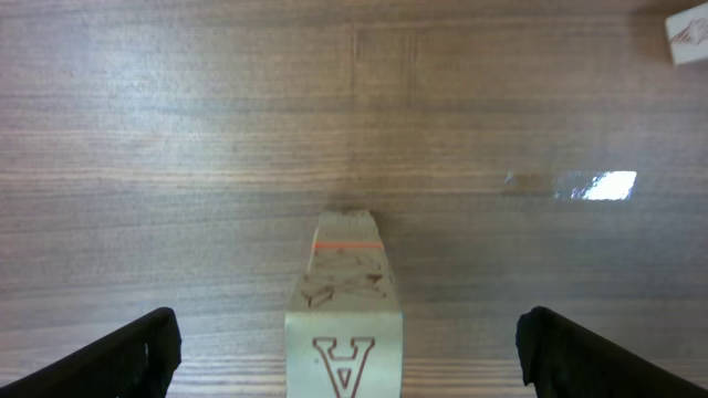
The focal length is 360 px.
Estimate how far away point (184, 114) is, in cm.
22.5
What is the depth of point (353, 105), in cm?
22.8
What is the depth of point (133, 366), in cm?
7.7
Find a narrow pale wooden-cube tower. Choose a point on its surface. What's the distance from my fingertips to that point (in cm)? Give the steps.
Where the fingertips would meet: at (351, 327), depth ≈ 9.5 cm
Narrow pale wooden-cube tower: at (345, 314), depth ≈ 9.1 cm
Ahead = object depth − fingertip depth = 9.1 − 9.5 = -0.4 cm
Right of the fingertips ≈ -0.1 cm
Down from the fingertips ≈ -0.5 cm
Total distance = √(ahead² + right² + down²) = √((-0.4)² + (-0.1)² + (-0.5)²) = 0.6 cm
